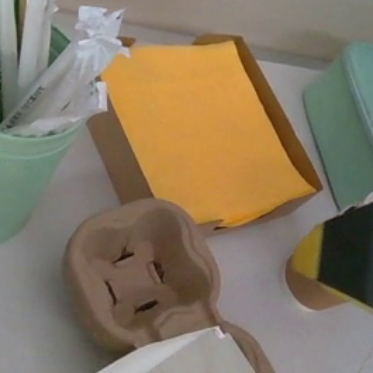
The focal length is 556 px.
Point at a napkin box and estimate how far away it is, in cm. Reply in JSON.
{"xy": [200, 127], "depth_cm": 56.7}
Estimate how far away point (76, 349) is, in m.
0.442
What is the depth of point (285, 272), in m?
0.580
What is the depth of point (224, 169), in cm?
55.9
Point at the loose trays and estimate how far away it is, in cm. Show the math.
Location: (144, 279)
Opposite edges: (113, 351), (219, 295)
Size in pixels = √((219 - 113)² + (351 - 295)²) = 120 px
Actual size ≈ 8.9 cm
Depth = focal length × actual size / size in pixels = 556 × 8.9 / 120 = 41.2 cm
